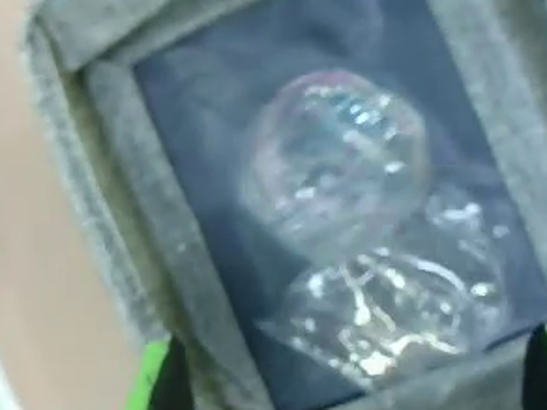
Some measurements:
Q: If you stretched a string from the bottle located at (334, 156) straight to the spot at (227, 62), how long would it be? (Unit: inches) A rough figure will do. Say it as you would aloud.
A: three inches
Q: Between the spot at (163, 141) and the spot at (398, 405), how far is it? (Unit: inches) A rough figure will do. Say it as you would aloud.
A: seven inches
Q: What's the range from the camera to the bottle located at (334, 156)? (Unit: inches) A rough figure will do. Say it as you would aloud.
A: thirteen inches
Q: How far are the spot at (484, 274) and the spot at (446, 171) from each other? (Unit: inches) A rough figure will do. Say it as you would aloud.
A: two inches
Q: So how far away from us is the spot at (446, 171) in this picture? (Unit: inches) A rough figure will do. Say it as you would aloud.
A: thirteen inches
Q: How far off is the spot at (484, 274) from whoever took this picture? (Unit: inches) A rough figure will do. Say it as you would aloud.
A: thirteen inches
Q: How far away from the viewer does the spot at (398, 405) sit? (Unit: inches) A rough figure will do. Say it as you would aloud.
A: fourteen inches
